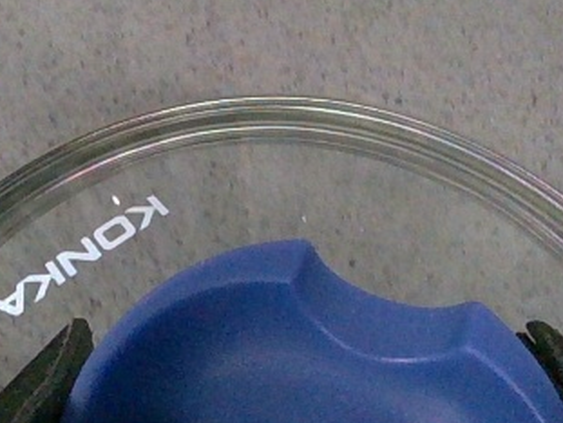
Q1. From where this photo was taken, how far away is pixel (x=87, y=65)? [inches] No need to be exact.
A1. 12 inches

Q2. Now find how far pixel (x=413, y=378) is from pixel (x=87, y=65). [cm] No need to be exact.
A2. 24 centimetres

